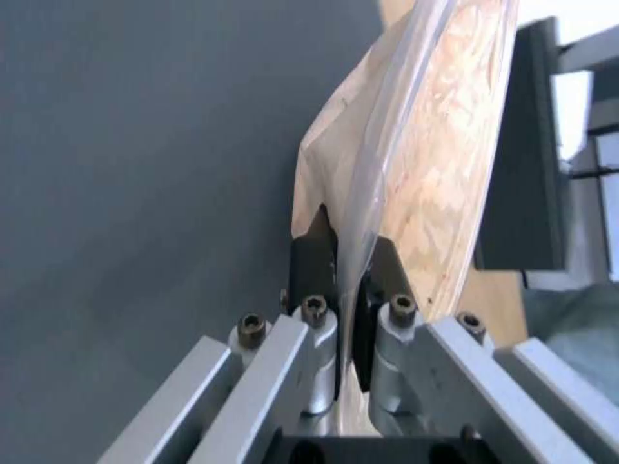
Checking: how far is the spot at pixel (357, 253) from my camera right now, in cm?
11.4
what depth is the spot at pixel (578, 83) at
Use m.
0.344
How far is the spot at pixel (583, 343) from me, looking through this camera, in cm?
94.5
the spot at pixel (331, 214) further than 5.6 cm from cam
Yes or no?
yes
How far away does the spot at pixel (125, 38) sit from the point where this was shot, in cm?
13.1
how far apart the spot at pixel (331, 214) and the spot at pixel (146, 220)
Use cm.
7.9
